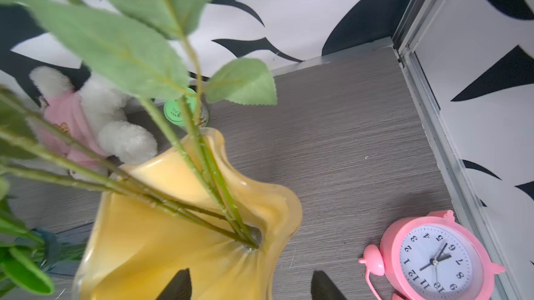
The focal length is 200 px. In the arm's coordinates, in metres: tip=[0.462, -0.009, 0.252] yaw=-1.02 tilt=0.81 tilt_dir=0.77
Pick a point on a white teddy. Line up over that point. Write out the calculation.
White teddy: pixel (124, 141)
Going straight down, the gripper lands at: (295, 251)
Error right in the image ≈ -0.275 m
Error up in the image ≈ 0.162 m
Image right, in the arm's axes = (cos(yaw), sin(yaw)) = (cos(-1.02), sin(-1.02)) = (0.523, -0.852)
Image up, in the arm's axes = (-sin(yaw), cos(yaw)) = (0.852, 0.523)
Move = error right × image right + error up × image up = -0.275 × (0.523, -0.852) + 0.162 × (0.852, 0.523) = (-0.006, 0.319) m
New position = tip + move = (0.462, -0.009) + (-0.006, 0.319) = (0.456, 0.310) m
Length of the move = √((-0.006)² + 0.319²) = 0.319 m
Already lined up (within 0.02 m)? 0.319 ≥ 0.02, so no
